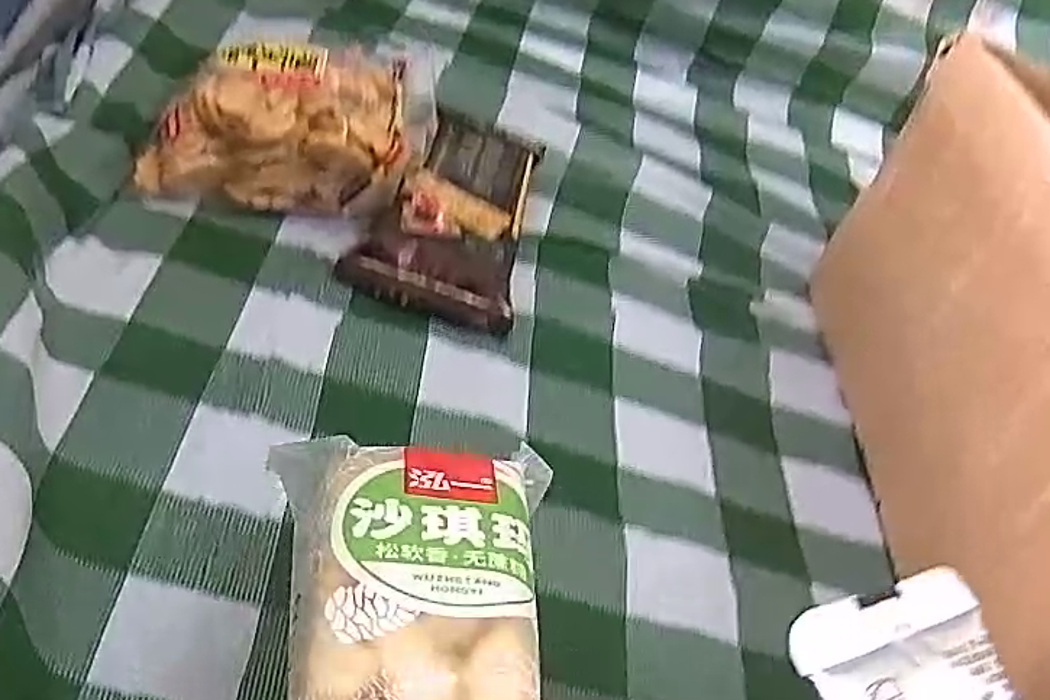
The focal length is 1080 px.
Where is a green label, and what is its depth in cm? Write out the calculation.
Pixel: (452, 557)
Endpoints: (332, 517), (531, 562)
Apparent span = √((531 - 332)² + (562 - 517)²) = 204 px
Actual span ≈ 3.2 cm
Depth = focal length × actual span / apparent span = 1080 × 3.2 / 204 = 16.9 cm
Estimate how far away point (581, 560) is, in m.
0.280
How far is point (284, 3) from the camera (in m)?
0.442
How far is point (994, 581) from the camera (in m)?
0.266
